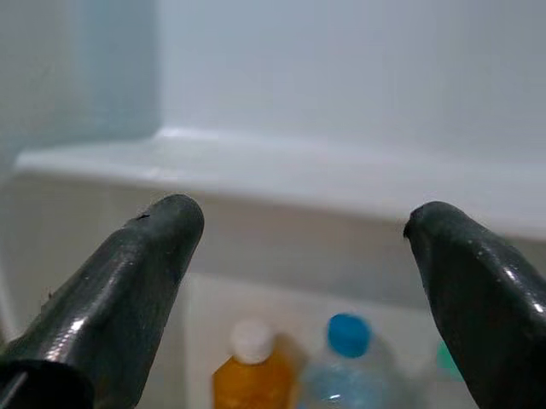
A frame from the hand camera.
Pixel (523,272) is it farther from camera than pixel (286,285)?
no

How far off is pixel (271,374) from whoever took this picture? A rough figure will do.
23 centimeters

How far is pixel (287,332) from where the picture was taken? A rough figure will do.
25 centimeters

